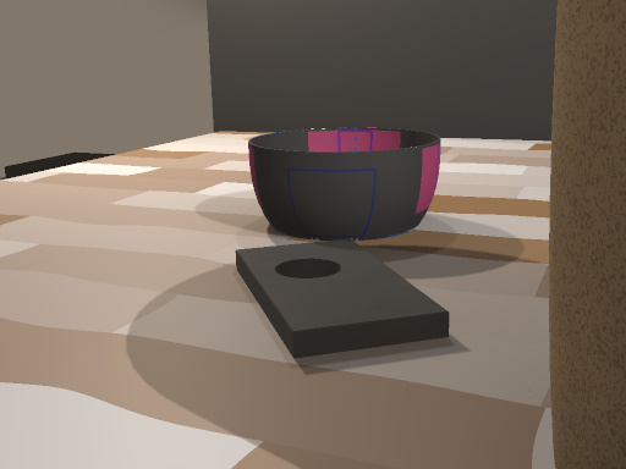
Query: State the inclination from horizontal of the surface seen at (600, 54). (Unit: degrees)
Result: ~89°.
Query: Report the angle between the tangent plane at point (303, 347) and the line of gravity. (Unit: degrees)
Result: ~0°.
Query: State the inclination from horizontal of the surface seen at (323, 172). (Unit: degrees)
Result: ~88°.
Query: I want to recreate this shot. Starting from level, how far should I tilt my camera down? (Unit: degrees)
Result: ~15°.
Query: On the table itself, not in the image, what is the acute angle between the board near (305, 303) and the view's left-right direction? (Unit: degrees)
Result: ~74°.
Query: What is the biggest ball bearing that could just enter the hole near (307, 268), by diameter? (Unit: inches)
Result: ~1.3 in.
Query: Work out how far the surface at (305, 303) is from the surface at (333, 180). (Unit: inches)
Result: ~5.2 in.
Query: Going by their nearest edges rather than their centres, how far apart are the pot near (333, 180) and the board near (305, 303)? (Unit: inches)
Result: ~1.1 in.
